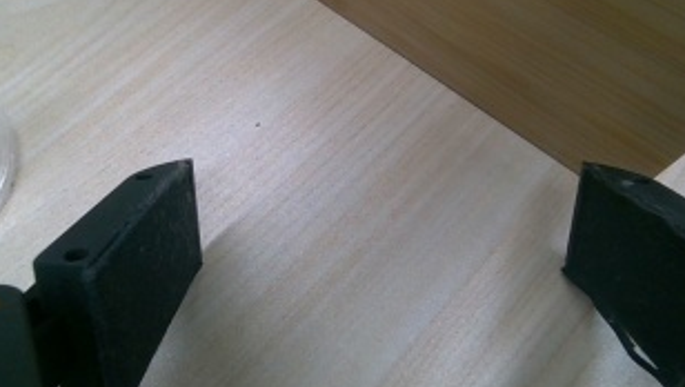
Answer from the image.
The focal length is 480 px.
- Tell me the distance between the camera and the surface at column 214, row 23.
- 132 millimetres
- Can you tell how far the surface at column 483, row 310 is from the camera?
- 98 millimetres
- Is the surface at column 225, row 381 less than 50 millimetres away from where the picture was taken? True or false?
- false
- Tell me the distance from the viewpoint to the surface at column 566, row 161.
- 111 millimetres
